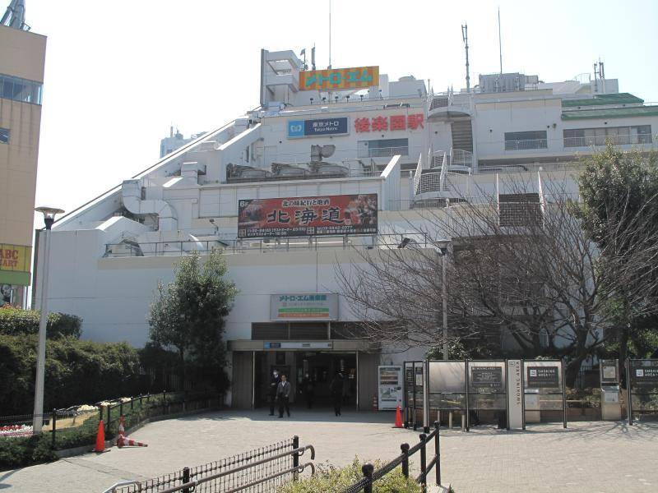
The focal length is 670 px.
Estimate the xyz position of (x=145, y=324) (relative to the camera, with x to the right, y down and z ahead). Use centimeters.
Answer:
(-815, 348, 2983)

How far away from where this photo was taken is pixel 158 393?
26.1 m

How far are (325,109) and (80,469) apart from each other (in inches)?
1812

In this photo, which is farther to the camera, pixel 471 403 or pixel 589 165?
pixel 589 165

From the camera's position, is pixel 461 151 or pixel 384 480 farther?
pixel 461 151

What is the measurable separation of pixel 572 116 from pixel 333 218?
30314 millimetres

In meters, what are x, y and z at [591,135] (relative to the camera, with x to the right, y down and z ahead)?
(20.26, -8.59, 51.88)

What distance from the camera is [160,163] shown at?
51375 millimetres

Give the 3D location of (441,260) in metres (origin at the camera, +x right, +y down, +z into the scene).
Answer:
(4.19, 0.54, 25.11)

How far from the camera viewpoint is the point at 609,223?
23141 mm

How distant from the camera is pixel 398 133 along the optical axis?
5366cm

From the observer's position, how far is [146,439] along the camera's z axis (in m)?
18.4

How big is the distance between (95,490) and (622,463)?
386 inches

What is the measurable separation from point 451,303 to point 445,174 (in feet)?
61.7

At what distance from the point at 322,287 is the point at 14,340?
12.4m

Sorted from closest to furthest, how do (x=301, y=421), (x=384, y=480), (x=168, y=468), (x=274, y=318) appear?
(x=384, y=480) < (x=168, y=468) < (x=301, y=421) < (x=274, y=318)

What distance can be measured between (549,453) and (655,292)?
1170 cm

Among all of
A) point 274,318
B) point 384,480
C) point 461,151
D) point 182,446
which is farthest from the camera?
point 461,151

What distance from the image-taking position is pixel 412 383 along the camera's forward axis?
2086cm

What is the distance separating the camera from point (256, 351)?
93.6 ft

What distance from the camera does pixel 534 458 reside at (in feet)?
44.8

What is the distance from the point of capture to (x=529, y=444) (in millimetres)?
15805
